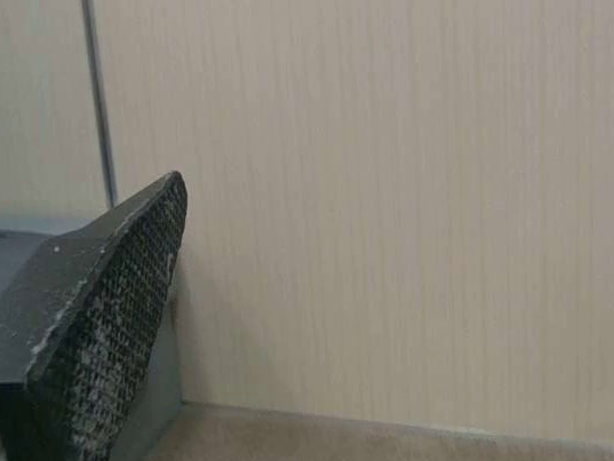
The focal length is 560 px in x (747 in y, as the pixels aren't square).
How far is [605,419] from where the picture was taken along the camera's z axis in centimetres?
79.8

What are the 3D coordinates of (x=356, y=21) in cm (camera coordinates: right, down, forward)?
(7.0, -22.3, 77.1)

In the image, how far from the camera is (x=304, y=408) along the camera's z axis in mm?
984

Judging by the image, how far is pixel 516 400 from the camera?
84.2cm

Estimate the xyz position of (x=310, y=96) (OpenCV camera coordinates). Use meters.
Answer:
(0.007, -0.151, 0.827)

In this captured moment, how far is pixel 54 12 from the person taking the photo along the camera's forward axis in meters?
0.938

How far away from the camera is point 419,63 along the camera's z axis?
754 millimetres

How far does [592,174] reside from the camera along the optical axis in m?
0.708

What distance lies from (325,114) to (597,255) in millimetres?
417

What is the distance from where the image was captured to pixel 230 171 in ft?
2.981

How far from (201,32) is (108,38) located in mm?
170

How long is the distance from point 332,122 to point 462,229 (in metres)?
0.226

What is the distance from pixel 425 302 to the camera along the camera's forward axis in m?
0.849

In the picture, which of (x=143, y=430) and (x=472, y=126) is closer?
(x=472, y=126)

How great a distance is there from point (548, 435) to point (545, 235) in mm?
250

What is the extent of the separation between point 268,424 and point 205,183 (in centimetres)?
32.5

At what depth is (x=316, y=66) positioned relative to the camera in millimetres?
810

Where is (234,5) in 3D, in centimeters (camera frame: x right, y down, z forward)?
(-10.6, -25.3, 82.9)

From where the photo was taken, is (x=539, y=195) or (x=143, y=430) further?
(x=143, y=430)

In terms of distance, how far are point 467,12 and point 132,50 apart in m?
0.532
